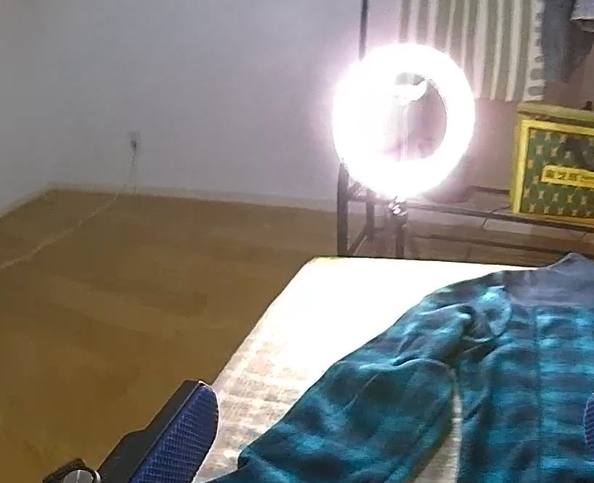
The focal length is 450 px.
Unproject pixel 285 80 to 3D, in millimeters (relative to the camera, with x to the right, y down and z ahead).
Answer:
(-66, -651, 1737)

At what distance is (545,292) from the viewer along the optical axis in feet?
1.995

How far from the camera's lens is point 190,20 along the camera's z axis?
1818 mm

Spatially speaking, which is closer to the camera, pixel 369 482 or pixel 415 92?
pixel 369 482

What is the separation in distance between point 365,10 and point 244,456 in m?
1.219

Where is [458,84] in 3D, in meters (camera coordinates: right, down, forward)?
(0.289, -0.298, 0.757)

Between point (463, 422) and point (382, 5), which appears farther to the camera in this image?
point (382, 5)

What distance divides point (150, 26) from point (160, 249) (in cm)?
109.7

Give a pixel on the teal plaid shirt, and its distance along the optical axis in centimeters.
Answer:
[554,431], 36.6 centimeters

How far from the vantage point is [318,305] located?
675mm

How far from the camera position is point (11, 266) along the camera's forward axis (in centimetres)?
162.0

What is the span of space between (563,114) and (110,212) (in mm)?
1987

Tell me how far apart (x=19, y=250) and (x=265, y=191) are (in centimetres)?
119.6

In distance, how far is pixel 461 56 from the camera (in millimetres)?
1098

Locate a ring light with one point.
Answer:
(404, 122)

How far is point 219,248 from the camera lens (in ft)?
5.469

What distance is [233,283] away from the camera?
56.29 inches

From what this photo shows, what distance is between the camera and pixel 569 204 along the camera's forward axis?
1.038m

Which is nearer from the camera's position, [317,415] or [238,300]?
[317,415]
